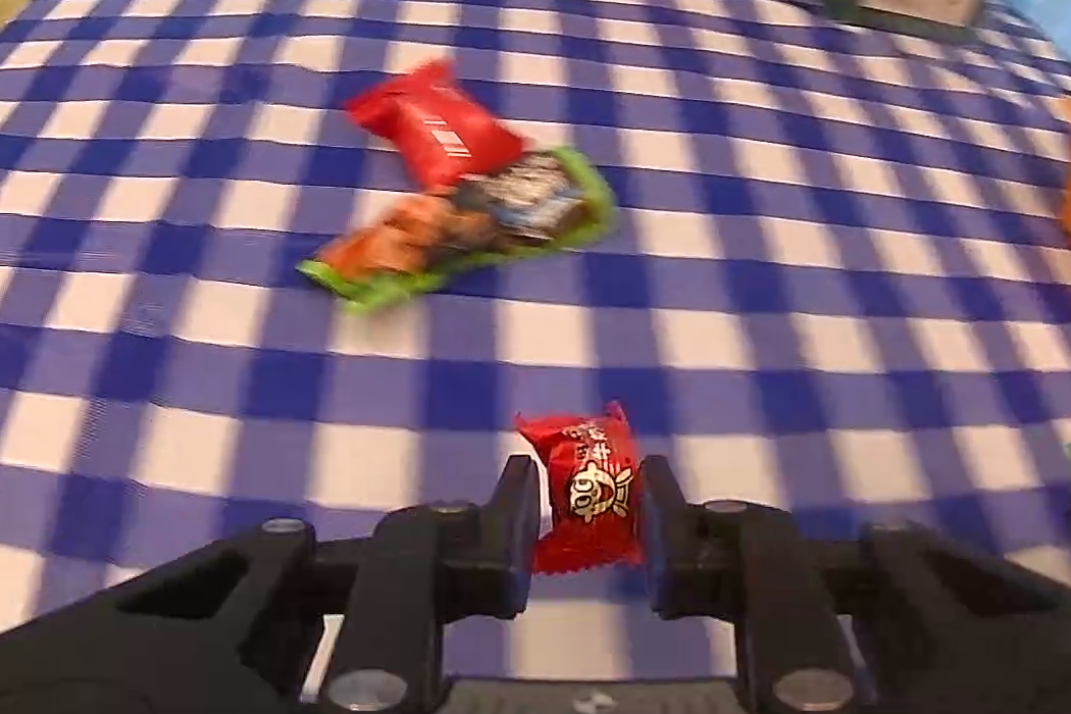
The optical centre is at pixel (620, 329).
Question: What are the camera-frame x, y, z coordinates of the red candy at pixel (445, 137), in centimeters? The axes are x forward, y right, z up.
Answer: 29.0, -5.7, 5.8

